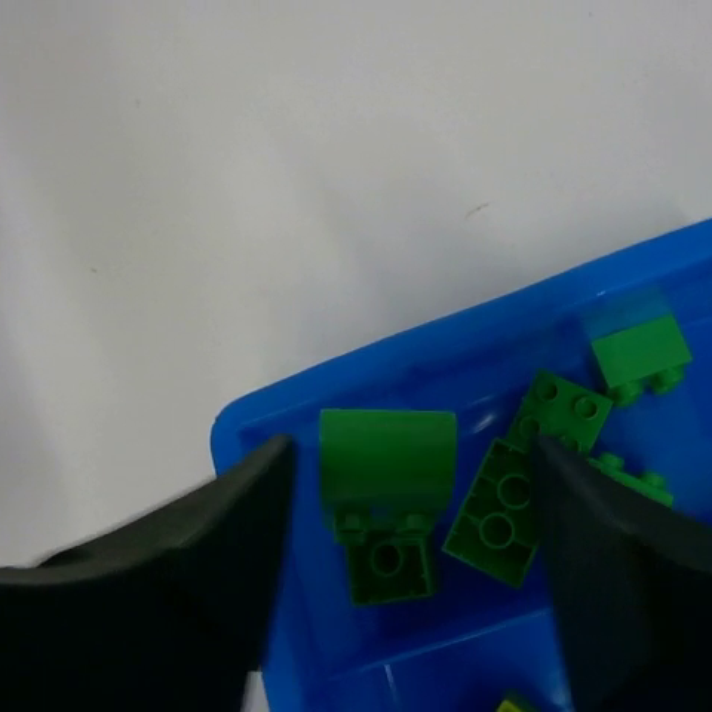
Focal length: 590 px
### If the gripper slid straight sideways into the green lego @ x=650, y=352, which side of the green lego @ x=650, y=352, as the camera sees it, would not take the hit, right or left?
Right.

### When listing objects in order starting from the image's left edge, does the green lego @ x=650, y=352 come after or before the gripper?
After.

